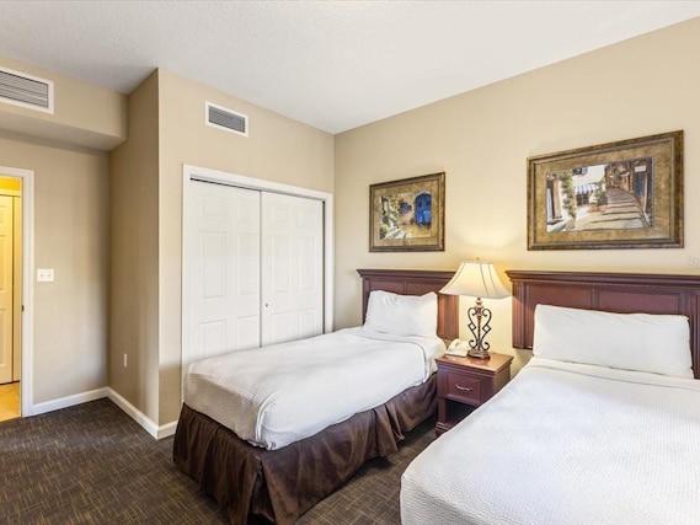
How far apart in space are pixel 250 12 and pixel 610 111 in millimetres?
2444

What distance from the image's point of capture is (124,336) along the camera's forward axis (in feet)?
10.9

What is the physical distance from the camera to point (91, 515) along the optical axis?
1956 mm

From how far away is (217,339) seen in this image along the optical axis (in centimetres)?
316

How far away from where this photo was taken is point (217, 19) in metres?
2.25

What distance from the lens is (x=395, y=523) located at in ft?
6.09

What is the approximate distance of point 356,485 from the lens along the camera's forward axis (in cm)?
218

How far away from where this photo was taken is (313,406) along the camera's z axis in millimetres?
1984

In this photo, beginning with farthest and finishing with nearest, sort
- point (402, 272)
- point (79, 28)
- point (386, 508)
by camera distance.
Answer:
point (402, 272), point (79, 28), point (386, 508)

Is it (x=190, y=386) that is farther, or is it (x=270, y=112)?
(x=270, y=112)

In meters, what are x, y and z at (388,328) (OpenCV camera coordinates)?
(0.35, 0.61, 3.32)

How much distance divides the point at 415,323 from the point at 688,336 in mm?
1777

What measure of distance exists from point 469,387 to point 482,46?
2381mm

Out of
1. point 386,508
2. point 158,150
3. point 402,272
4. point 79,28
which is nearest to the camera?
point 386,508

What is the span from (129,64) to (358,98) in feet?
5.94

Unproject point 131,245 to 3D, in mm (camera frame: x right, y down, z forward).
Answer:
(-1901, -150, 3205)

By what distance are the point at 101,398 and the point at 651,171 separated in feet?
16.1

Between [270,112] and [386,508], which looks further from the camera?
[270,112]

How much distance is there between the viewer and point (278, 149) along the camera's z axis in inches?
143

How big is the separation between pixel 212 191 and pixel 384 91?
1723mm

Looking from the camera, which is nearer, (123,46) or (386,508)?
(386,508)

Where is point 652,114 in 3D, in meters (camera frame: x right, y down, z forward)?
(1.96, -0.96, 2.33)

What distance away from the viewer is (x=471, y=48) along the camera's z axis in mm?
2518
